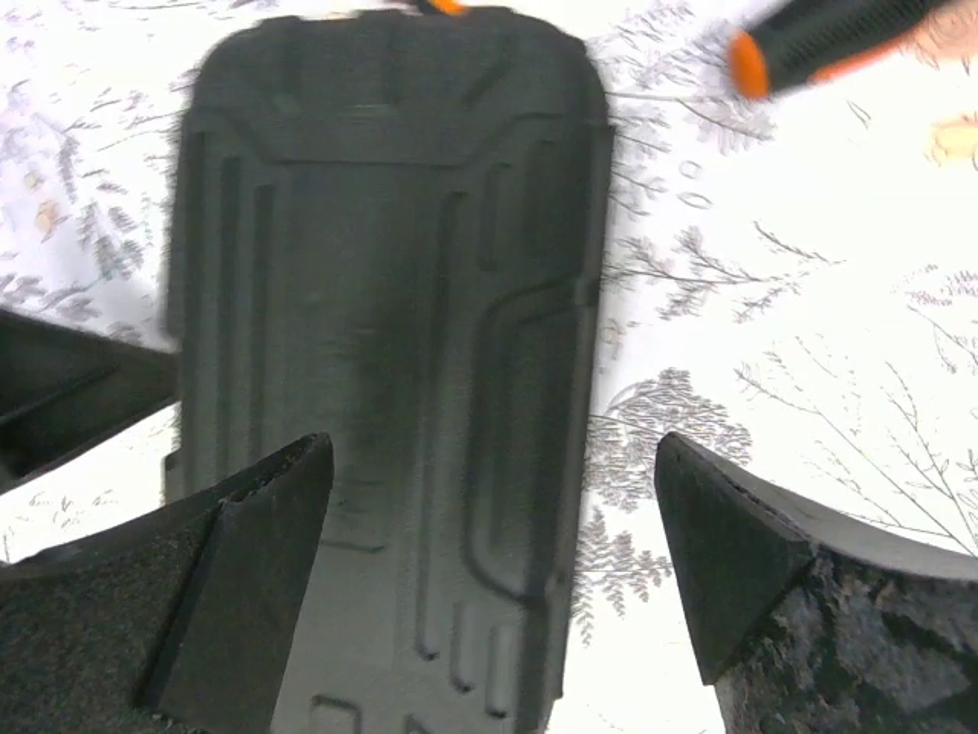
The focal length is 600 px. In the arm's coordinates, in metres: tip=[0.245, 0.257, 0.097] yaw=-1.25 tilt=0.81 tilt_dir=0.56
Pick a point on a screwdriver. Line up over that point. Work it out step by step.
Screwdriver: pixel (810, 42)
Going straight down, the gripper lands at: (515, 429)
Error right in the picture ~ 0.084 m
Error up in the picture ~ 0.116 m
Picture right, in the arm's axes = (cos(yaw), sin(yaw)) = (cos(-1.25), sin(-1.25)) = (0.315, -0.949)
Picture up, in the arm's axes = (-sin(yaw), cos(yaw)) = (0.949, 0.315)
Move = error right * picture right + error up * picture up = 0.084 * (0.315, -0.949) + 0.116 * (0.949, 0.315) = (0.137, -0.043) m
Goal = tip + move = (0.245, 0.257) + (0.137, -0.043) = (0.382, 0.214) m
Distance to move = sqrt(0.137**2 + (-0.043)**2) = 0.144 m
Lined up before the move (within 0.02 m)? 0.144 >= 0.02, so no
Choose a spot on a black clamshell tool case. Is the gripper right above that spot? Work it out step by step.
Black clamshell tool case: pixel (391, 176)
Going straight down, the gripper lands at: (515, 429)
Error right in the picture ~ -0.036 m
Error up in the picture ~ 0.074 m
Picture right, in the arm's axes = (cos(yaw), sin(yaw)) = (cos(-1.25), sin(-1.25)) = (0.315, -0.949)
Picture up, in the arm's axes = (-sin(yaw), cos(yaw)) = (0.949, 0.315)
Move = error right * picture right + error up * picture up = -0.036 * (0.315, -0.949) + 0.074 * (0.949, 0.315) = (0.059, 0.057) m
Goal = tip + move = (0.245, 0.257) + (0.059, 0.057) = (0.304, 0.314) m
Distance to move = sqrt(0.059**2 + 0.057**2) = 0.082 m
Lined up (within 0.02 m)? 0.082 >= 0.02, so no
